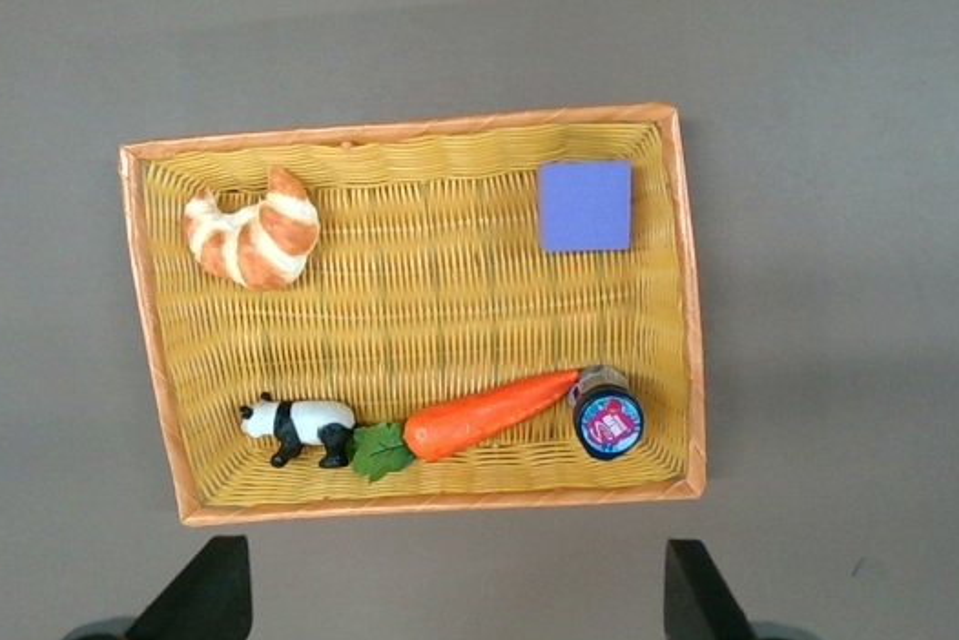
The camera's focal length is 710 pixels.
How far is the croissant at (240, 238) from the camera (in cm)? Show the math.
Real span ≈ 9.4 cm
Edges: (194, 253), (316, 216)
Span in pixels = sqrt((316 - 194)^2 + (253 - 216)^2) = 127 px
Distance = focal length * real span / span in pixels = 710 * 9.4 / 127 = 52.6 cm
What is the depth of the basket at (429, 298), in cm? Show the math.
Real span ≈ 39.4 cm
Edges: (147, 340), (697, 297)
Span in pixels = sqrt((697 - 147)^2 + (340 - 297)^2) = 552 px
Distance = focal length * real span / span in pixels = 710 * 39.4 / 552 = 50.7 cm
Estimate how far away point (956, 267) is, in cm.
55.5
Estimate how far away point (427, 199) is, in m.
0.55
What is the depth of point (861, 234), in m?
0.55
